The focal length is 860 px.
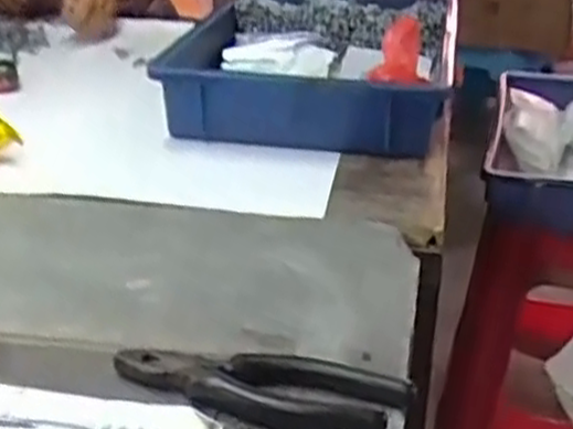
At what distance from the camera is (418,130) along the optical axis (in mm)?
841

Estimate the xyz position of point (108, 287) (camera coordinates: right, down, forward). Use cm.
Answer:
(-12.4, 5.1, 60.6)

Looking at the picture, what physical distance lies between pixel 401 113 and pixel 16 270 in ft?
1.308

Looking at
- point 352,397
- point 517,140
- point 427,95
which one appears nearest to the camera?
point 352,397

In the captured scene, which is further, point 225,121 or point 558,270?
point 558,270

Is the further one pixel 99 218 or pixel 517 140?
pixel 517 140

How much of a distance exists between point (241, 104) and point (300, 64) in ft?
0.666

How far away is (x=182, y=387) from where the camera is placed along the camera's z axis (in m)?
0.480

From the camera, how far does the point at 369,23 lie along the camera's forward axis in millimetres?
1197

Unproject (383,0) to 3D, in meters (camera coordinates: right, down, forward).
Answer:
(0.139, -0.307, 1.231)

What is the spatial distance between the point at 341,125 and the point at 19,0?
813 millimetres

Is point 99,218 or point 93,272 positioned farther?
point 99,218

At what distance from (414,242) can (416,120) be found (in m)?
0.184

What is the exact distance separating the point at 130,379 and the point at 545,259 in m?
0.729

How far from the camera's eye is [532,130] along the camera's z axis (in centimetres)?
122.5

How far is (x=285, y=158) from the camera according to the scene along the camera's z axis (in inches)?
33.32

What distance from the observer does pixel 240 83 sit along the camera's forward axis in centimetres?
85.1

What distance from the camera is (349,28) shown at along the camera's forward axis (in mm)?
1185

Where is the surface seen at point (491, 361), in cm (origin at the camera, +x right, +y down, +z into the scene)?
(30.5, 21.8, 127.8)

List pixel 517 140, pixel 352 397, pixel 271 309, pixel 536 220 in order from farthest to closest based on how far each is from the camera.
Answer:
pixel 517 140
pixel 536 220
pixel 271 309
pixel 352 397

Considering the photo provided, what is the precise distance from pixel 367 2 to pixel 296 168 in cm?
48.5

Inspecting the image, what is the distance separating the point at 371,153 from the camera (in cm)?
86.9

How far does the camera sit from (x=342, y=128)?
86.0 centimetres
